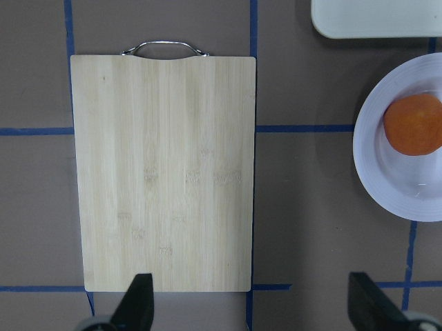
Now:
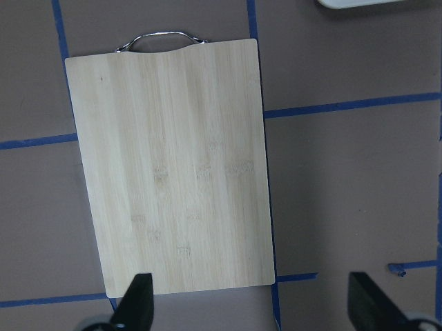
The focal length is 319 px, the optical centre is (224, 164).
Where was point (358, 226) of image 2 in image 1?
[334, 243]
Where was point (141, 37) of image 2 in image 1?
[146, 43]
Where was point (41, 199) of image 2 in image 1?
[30, 188]
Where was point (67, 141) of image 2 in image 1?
[63, 133]
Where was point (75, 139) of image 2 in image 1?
[71, 133]
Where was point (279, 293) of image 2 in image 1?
[253, 301]
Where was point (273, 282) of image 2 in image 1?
[249, 289]
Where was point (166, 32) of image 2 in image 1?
[171, 42]
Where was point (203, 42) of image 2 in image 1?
[205, 55]
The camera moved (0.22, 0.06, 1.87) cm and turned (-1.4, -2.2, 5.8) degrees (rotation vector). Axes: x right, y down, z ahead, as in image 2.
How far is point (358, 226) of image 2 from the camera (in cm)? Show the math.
Match in image 1: (334, 243)
Lens distortion: small
Without the rotation = (334, 243) rotated by (1.4, 2.2, -5.8) degrees = (354, 224)
Parallax in x = 354 − 358 = -4 px, too small to triangulate
Depth ≈ 44.4 cm
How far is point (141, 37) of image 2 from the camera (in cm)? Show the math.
Match in image 1: (146, 43)
Lens distortion: small
Without the rotation = (146, 43) rotated by (1.4, 2.2, -5.8) degrees = (146, 43)
Parallax in y = 43 − 37 = 6 px, too small to triangulate
Depth ≈ 39.5 cm
